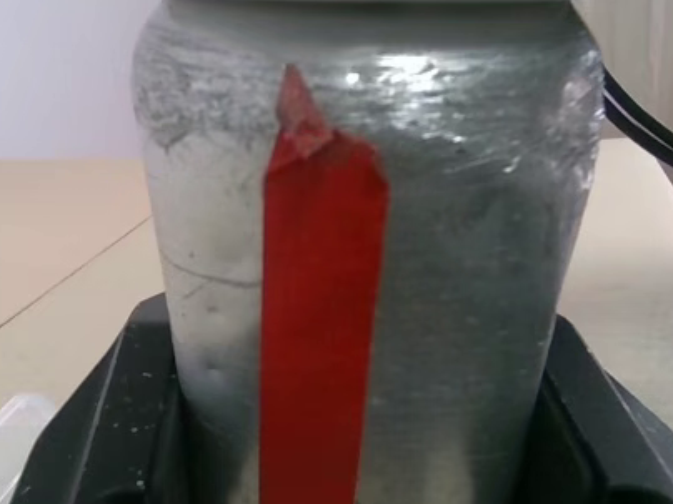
Operator: Quick one: depth of the spot at pixel [147, 98] in centimetres?
Robot: 6.0 cm.
Operator: camera to the spot at pixel [140, 60] distance pls
In centimetres, please.
Robot: 6.1 cm.
Operator: How far back from the lens is the spot at pixel [265, 388] in centimetres?
Robot: 6.0 cm.
